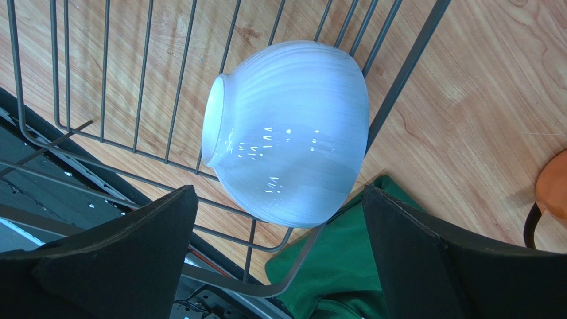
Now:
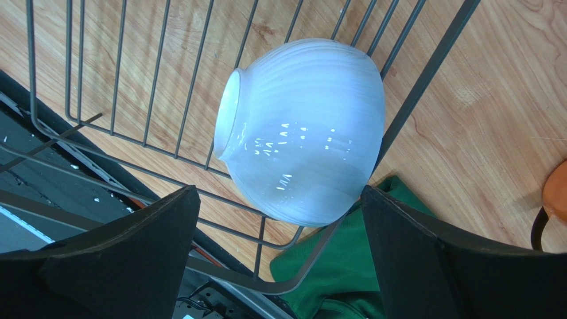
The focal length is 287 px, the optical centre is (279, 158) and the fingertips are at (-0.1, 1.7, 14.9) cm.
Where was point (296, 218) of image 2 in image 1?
[286, 219]
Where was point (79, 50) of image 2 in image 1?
[65, 57]
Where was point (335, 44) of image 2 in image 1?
[318, 45]
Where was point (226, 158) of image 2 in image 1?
[214, 164]
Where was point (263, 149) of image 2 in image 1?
[248, 153]
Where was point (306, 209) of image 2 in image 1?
[296, 210]
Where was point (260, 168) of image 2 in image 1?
[247, 172]
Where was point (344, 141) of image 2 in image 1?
[328, 141]
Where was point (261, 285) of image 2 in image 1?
[251, 289]
